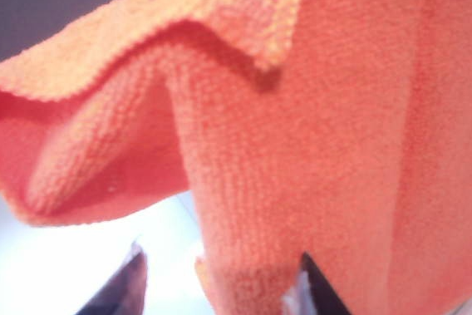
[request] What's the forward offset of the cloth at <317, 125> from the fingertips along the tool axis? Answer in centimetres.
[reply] About 1.7 centimeters
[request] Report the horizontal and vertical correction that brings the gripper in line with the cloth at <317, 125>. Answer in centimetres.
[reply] Right: 2.4 centimeters / up: 3.2 centimeters
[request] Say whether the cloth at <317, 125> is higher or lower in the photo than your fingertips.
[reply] Higher
